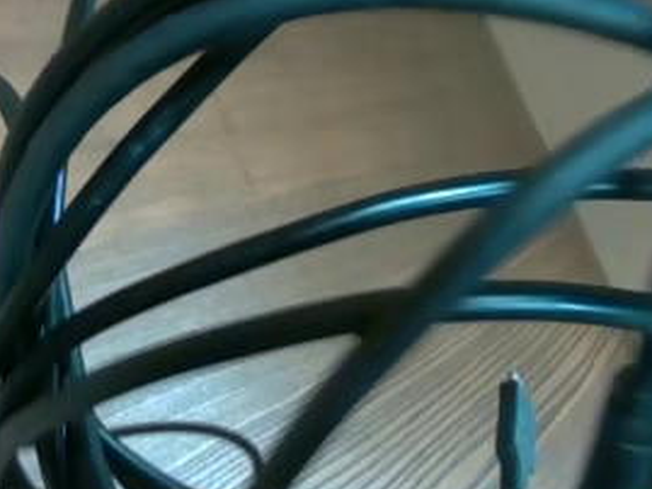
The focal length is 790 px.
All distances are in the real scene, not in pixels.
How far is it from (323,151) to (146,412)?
0.259 m

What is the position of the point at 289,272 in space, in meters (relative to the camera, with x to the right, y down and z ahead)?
(-0.023, 0.018, 0.504)

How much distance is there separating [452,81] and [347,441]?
420 mm

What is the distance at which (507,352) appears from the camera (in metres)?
0.665

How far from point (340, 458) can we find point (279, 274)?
120mm

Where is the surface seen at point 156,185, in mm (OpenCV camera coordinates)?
(-97, -33, 452)

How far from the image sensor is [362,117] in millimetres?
635

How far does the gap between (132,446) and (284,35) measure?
0.346 meters

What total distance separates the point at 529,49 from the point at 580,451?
17.44 inches

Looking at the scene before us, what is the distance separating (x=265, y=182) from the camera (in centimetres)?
52.2

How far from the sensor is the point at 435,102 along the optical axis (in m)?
0.733

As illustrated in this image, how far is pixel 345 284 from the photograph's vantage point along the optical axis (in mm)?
541

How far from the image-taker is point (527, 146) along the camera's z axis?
852 mm

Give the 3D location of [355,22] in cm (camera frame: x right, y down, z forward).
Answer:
(2.5, -18.8, 68.4)

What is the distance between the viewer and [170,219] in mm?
449

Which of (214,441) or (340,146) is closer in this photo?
(214,441)

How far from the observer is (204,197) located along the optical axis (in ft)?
1.559

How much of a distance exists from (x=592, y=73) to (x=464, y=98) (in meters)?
0.170

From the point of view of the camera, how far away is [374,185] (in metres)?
0.611
